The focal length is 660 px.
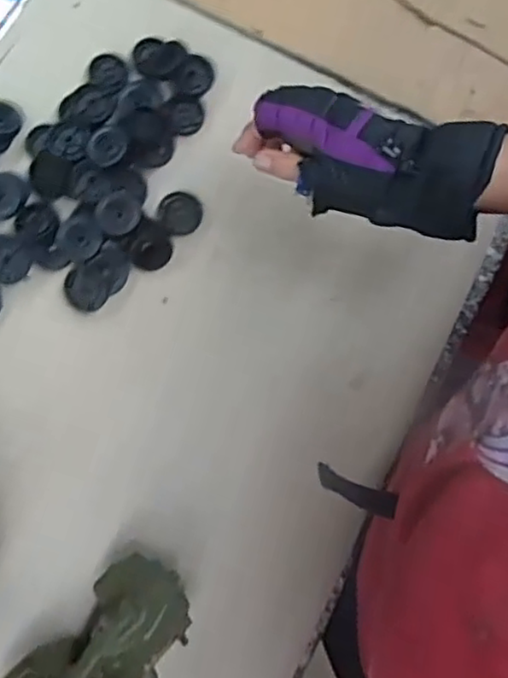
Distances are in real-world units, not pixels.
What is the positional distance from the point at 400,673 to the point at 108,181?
469mm

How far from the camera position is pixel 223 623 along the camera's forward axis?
638 mm

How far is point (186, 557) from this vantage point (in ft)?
2.11

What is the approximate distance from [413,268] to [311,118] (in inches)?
10.13

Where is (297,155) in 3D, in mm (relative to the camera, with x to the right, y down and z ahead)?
(33, -141, 493)

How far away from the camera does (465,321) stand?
685mm

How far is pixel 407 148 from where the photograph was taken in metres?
0.45

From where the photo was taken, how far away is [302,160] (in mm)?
488

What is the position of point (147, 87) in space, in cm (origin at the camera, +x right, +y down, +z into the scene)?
(-10.8, -25.6, 63.1)

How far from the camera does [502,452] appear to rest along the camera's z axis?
291mm

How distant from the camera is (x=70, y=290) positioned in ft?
2.05

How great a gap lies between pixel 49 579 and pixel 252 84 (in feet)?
1.65

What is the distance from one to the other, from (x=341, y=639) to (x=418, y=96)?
0.55m

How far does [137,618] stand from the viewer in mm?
563

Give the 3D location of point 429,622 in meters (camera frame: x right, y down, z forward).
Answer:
(0.065, 0.103, 0.288)

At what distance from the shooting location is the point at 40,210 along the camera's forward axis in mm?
622

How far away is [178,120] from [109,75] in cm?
8.6

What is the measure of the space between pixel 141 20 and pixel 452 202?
39.2cm
